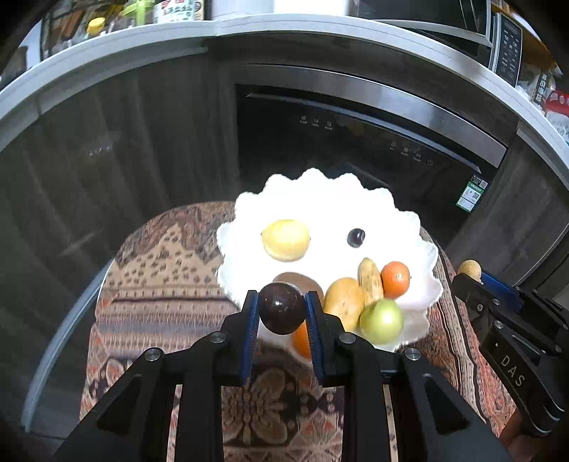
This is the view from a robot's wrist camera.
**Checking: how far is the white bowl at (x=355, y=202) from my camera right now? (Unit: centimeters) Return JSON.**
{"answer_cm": 33.3}

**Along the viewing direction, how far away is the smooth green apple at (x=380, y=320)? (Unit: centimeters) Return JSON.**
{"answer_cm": 18.8}

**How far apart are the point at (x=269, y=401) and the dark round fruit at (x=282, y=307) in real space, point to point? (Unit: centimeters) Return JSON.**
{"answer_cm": 16.1}

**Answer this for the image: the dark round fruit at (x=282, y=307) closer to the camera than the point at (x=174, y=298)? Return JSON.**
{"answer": true}

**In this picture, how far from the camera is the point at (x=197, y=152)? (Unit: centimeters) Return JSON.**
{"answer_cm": 46.7}

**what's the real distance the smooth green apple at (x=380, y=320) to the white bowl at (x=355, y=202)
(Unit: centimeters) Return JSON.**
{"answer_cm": 20.2}

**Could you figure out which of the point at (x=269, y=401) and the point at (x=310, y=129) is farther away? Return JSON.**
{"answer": "point at (x=310, y=129)"}

